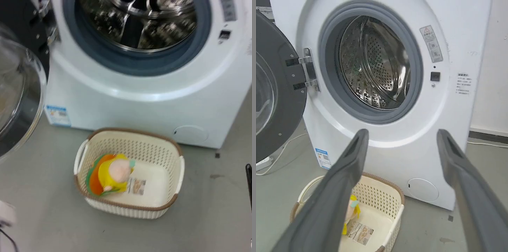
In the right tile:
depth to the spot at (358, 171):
9.3 centimeters.
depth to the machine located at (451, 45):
34.3 centimeters.
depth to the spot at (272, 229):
63.0 centimeters.
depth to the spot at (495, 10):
66.4 centimeters.
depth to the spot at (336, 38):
53.0 centimeters.
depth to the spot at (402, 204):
48.1 centimeters.
